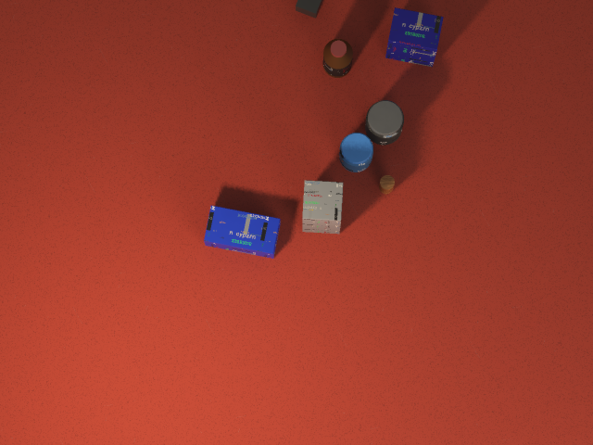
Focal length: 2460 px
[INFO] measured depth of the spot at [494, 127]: 4.73 meters
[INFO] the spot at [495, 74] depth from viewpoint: 4.75 meters
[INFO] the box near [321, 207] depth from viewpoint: 4.51 meters
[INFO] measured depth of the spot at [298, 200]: 4.71 meters
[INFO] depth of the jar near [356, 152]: 4.62 meters
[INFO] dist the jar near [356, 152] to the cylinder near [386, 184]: 0.09 meters
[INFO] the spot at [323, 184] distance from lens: 4.52 meters
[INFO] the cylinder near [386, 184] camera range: 4.66 meters
